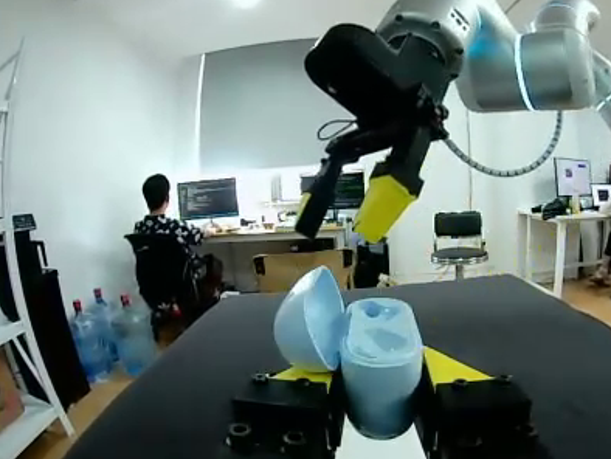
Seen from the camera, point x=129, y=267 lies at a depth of 240.3cm.
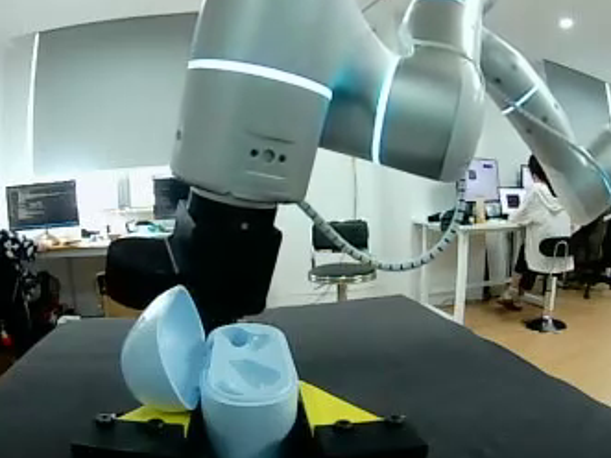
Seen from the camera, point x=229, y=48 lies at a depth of 20.1cm.
